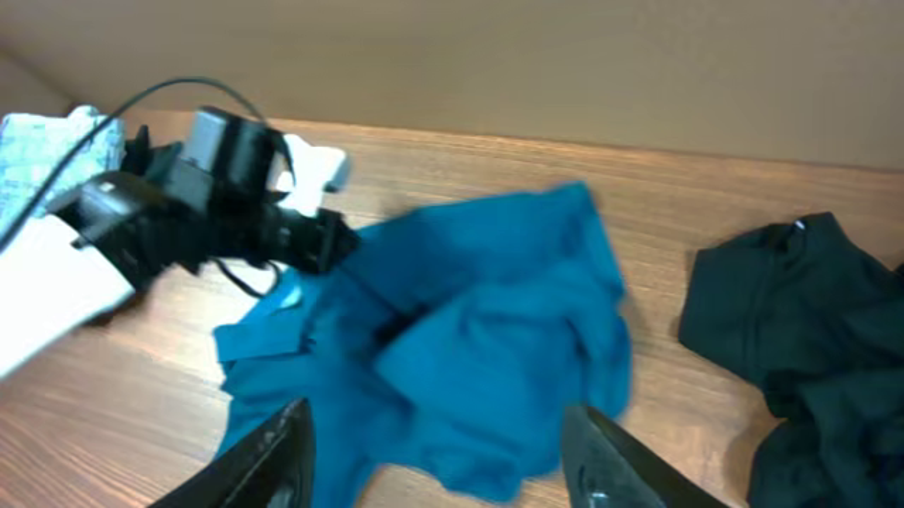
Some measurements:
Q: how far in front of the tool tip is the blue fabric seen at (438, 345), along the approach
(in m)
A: 0.300 m
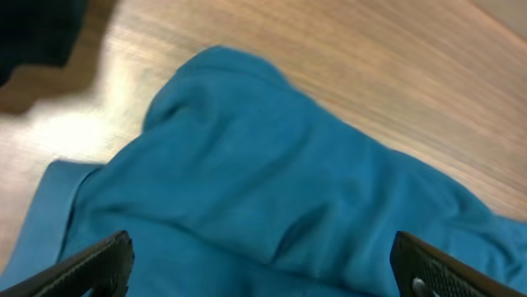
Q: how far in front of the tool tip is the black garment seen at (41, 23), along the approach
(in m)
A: 0.146 m
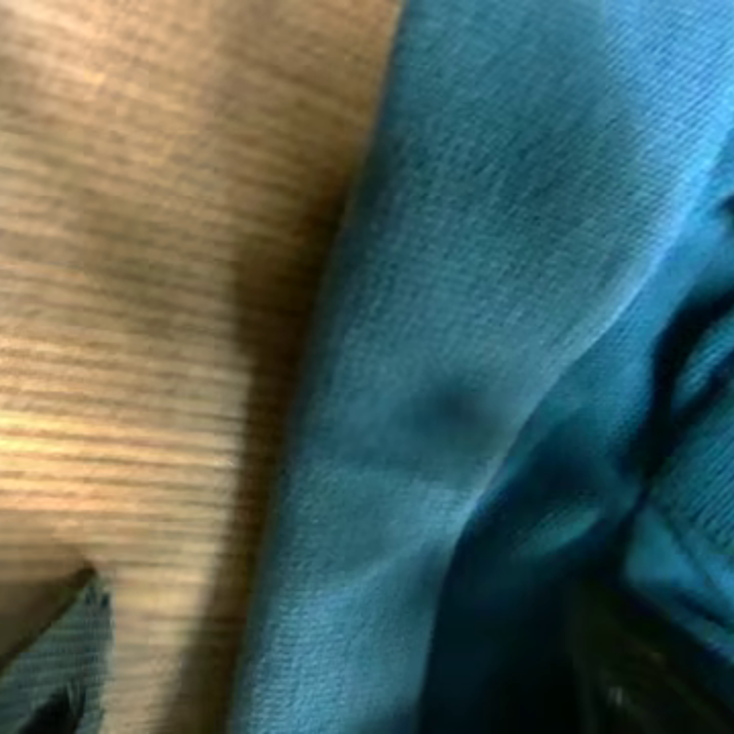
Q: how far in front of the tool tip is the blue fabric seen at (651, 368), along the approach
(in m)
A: 0.024 m
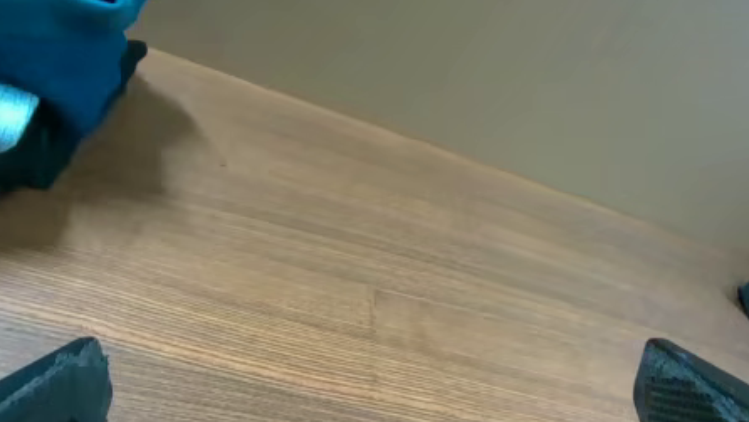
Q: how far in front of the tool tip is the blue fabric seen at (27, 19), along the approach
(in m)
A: 0.220 m
